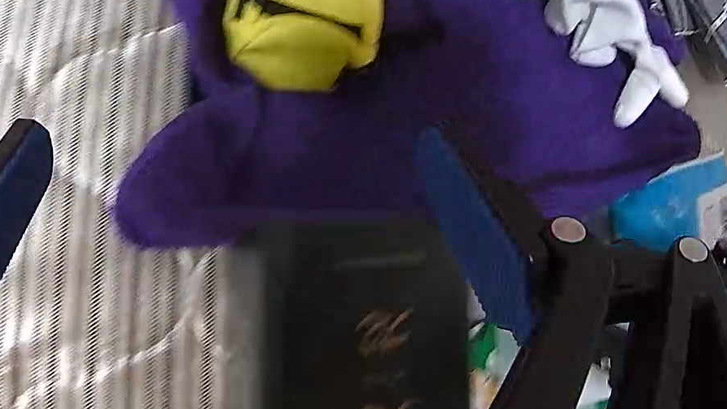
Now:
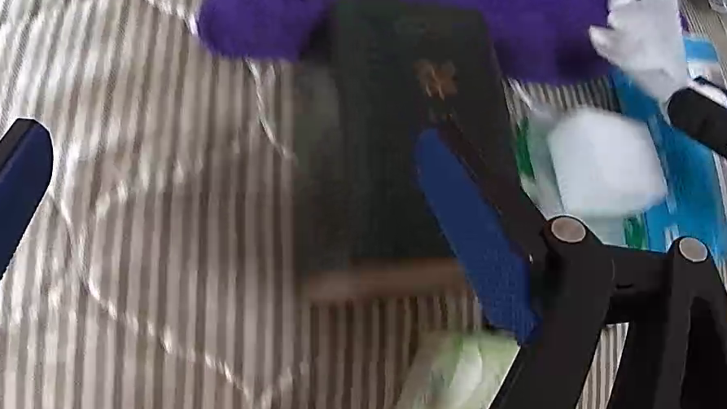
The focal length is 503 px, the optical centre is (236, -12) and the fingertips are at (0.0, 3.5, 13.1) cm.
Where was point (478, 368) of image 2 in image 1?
out of view
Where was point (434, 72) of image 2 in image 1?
[380, 322]
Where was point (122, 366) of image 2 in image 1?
out of view
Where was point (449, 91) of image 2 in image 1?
[396, 342]
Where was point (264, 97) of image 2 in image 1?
[194, 290]
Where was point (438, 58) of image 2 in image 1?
[389, 307]
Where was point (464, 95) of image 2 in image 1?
[415, 341]
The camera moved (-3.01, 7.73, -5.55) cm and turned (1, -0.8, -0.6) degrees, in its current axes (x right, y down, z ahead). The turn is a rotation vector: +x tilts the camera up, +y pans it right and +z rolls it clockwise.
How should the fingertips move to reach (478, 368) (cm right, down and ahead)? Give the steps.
In image 1: out of view, so can't triangulate
Depth ≈ 14.6 cm
Right of the camera ≈ 10.1 cm
Down from the camera ≈ 15.8 cm
Offset = (right, down, depth) - fingertips = (10.1, 15.8, 14.6) - (0.0, 3.5, 13.1) = (10.1, 12.3, 1.5) cm
Would closing now pinch that exact spot? no
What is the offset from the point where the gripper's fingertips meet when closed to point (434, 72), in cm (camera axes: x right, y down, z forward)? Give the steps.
In image 1: (380, 322)
Lens distortion: too large to triangulate
Depth ≈ 18.3 cm
Right of the camera ≈ 7.7 cm
Down from the camera ≈ 3.3 cm
Offset = (right, down, depth) - fingertips = (7.7, 3.3, 18.3) - (0.0, 3.5, 13.1) = (7.7, -0.2, 5.2) cm
Would closing now pinch that exact spot? no
